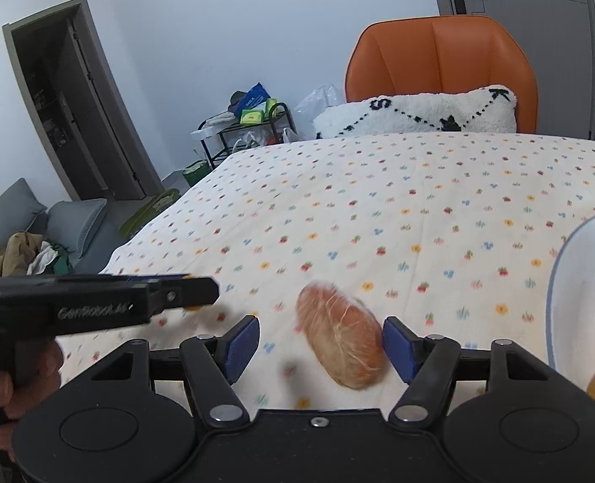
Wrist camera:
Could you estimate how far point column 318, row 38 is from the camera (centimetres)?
151.3 cm
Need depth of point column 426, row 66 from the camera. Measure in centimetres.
65.7 cm
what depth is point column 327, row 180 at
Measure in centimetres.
33.7 cm
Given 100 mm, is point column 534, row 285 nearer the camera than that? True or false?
False
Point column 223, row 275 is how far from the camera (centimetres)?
25.8 cm
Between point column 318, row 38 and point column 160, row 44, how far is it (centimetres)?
127.5 cm
